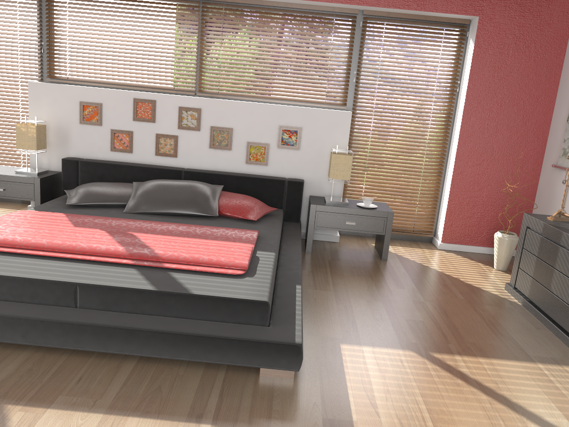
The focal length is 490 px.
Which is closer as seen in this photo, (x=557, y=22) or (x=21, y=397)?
(x=21, y=397)

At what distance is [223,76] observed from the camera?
4.62 meters

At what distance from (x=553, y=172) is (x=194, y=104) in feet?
10.5

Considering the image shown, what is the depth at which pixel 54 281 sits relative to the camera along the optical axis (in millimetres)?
2344

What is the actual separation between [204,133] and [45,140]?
4.58 ft

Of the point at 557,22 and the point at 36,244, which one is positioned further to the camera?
the point at 557,22

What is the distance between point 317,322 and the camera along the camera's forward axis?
2.88m

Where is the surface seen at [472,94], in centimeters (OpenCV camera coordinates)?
(168, -106, 440)

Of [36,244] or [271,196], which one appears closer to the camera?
[36,244]

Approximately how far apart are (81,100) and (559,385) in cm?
418

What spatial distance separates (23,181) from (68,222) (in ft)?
4.08

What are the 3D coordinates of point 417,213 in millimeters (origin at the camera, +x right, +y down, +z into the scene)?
(1303, -3, 4844)

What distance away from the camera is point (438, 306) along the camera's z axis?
330cm

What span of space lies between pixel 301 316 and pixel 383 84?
9.27 ft

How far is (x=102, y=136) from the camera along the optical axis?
4.48 m

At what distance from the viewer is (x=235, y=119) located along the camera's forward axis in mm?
4412

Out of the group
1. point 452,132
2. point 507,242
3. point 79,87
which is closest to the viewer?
point 507,242

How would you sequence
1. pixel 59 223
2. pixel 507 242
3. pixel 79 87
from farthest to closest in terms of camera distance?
pixel 79 87 → pixel 507 242 → pixel 59 223

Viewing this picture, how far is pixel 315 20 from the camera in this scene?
449 cm

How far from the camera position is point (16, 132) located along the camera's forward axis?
4.19 metres

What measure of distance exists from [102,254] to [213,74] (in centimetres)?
254

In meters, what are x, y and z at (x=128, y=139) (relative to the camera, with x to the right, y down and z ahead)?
(-1.42, -0.67, 4.48)

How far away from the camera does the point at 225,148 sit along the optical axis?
4.46 m
